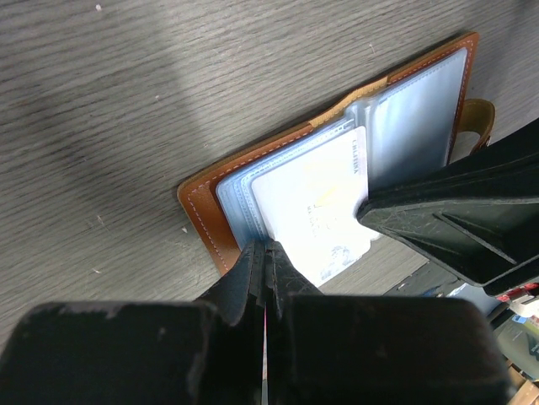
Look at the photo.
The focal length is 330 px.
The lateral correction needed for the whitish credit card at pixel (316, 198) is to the right.
